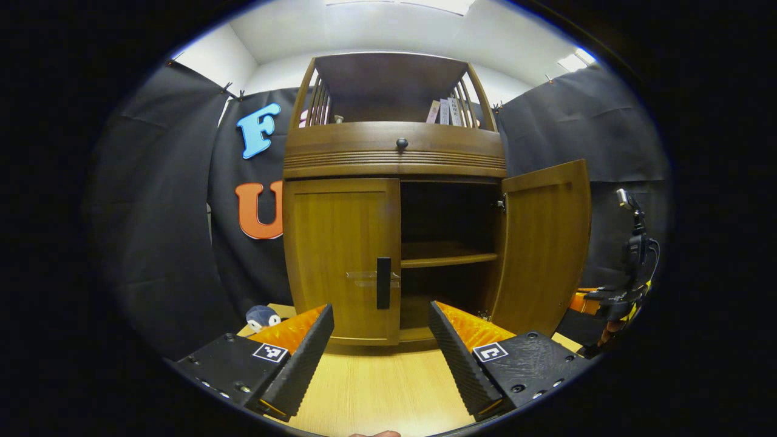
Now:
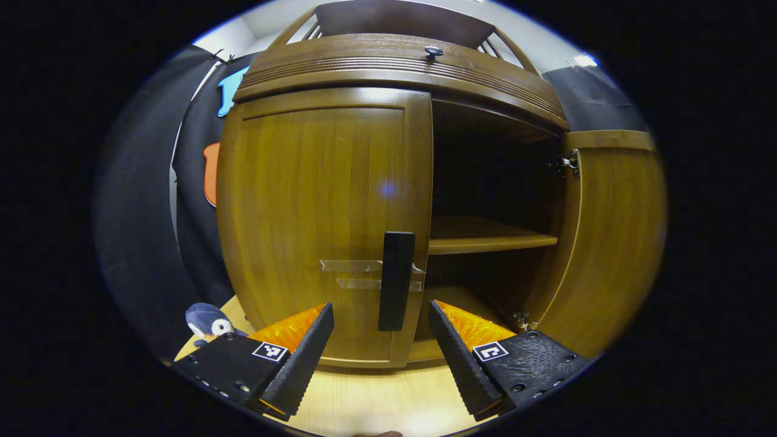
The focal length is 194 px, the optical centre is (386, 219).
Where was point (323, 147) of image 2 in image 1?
[345, 214]
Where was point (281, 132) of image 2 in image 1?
[321, 205]
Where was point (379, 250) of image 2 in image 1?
[376, 265]
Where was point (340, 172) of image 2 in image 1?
[354, 227]
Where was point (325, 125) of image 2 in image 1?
[344, 202]
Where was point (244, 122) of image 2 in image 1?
[296, 196]
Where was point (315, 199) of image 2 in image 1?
[342, 240]
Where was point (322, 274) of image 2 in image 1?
[346, 278]
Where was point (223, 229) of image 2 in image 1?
[286, 255]
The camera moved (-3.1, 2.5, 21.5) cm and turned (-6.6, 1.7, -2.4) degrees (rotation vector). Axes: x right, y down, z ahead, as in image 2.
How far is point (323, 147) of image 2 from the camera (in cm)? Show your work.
Same point in image 1: (345, 214)
Lens distortion: too large to triangulate
Depth by eye ≈ 18.9 cm
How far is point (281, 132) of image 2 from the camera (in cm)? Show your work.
Same point in image 1: (321, 205)
Lens distortion: too large to triangulate
Depth by eye ≈ 17.6 cm
